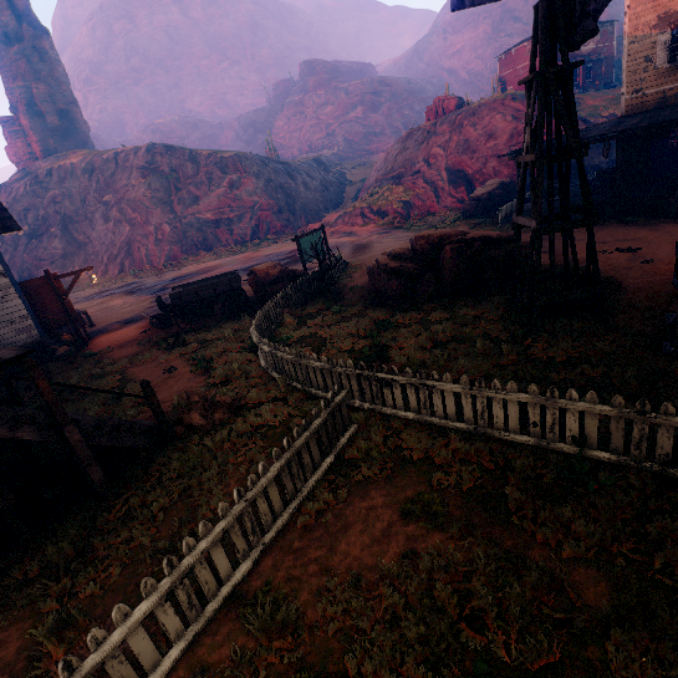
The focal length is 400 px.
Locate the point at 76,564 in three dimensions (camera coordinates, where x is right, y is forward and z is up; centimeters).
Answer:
(-363, 566, -312)

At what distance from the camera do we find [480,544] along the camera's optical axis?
14.5ft

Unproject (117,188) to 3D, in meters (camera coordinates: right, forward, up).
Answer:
(-26.03, 48.47, 17.79)

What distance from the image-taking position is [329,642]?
3.93 m

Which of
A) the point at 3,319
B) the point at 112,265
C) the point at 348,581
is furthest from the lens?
the point at 112,265

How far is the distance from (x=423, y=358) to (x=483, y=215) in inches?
823

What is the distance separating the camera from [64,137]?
6337cm

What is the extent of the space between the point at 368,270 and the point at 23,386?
12.3 meters

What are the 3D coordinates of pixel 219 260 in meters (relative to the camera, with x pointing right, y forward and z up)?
(-10.64, 36.33, 7.05)

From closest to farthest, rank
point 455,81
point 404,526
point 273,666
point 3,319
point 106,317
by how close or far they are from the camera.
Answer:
point 273,666
point 404,526
point 3,319
point 106,317
point 455,81

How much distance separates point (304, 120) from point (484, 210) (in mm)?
56805

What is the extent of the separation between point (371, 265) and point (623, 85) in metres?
16.3

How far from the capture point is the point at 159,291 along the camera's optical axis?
27.2m

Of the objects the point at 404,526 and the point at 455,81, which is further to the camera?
the point at 455,81

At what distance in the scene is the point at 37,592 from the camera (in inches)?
205

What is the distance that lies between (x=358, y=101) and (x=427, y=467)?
77.4m

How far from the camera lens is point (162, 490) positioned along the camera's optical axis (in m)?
6.75

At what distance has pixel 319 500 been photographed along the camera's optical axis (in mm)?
5746

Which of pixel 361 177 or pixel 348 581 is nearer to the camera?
pixel 348 581

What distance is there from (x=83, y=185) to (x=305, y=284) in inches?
1916

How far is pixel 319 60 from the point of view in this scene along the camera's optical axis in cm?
7688

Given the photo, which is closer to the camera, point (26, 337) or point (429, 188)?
point (26, 337)

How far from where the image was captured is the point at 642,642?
10.8 feet
